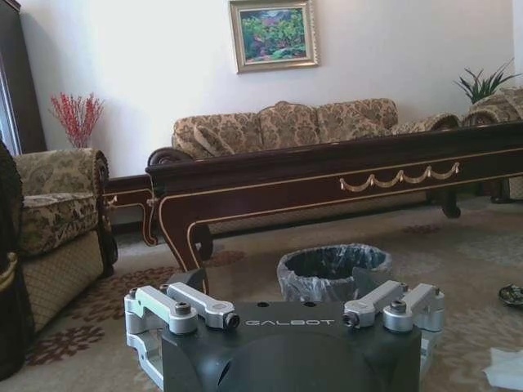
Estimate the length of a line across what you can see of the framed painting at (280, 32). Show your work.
Actual span ≈ 77.7 cm
Edge pixels: (233, 37), (314, 29)
Span in the image = √((314 - 233)² + (37 - 29)²) = 81 px
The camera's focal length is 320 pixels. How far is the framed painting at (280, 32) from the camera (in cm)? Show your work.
Depth = focal length × actual span / span in the image = 320 × 77.7 / 81 = 307.0 cm
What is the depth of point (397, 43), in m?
3.172
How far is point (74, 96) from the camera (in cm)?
281.1
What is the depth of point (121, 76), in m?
2.854
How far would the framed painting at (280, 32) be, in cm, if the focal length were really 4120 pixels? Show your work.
Depth = focal length × actual span / span in the image = 4120 × 77.7 / 81 = 3952.1 cm
